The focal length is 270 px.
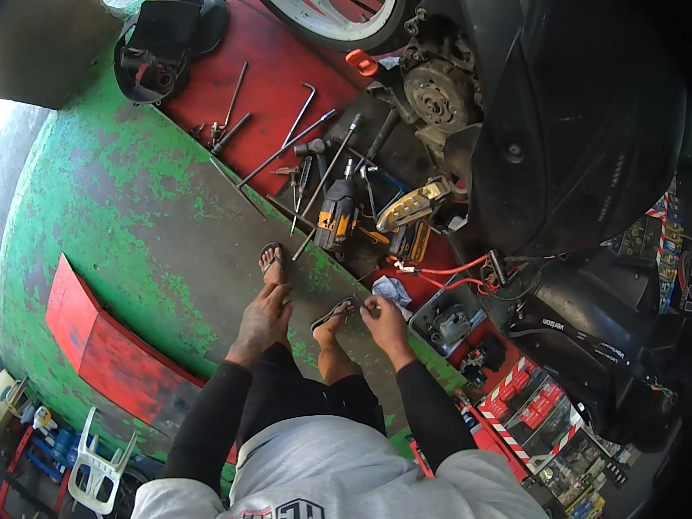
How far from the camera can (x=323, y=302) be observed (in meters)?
1.300

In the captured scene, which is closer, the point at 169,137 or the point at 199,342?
the point at 169,137

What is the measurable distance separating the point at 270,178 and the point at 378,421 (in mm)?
618

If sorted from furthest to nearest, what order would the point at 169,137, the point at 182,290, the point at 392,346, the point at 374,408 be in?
the point at 182,290 → the point at 169,137 → the point at 374,408 → the point at 392,346

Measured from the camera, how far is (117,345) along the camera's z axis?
0.870 meters

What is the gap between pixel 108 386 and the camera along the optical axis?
0.885m

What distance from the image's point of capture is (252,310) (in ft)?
1.548

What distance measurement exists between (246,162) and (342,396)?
0.594 m

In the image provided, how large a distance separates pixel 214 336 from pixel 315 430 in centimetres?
102.4

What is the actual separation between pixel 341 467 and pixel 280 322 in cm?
29.2

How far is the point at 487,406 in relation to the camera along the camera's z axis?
5.149 feet

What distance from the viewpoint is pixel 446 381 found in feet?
5.731

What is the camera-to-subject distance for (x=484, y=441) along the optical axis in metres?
1.304

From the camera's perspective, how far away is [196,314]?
111.5 centimetres

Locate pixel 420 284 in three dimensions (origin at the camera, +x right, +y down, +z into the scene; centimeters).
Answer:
(24.0, 7.9, 82.4)

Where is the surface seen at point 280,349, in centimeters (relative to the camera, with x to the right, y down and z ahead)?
(-16.8, 23.6, 65.4)

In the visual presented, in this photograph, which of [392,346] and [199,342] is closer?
[392,346]

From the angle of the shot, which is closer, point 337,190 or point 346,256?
point 337,190

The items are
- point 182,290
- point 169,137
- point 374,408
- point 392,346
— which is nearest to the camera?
point 392,346

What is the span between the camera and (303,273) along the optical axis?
1.212m

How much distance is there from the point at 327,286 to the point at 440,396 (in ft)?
2.949

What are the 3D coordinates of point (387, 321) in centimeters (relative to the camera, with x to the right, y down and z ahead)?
(8.7, 12.9, 54.3)

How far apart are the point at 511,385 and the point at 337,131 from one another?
6.535ft
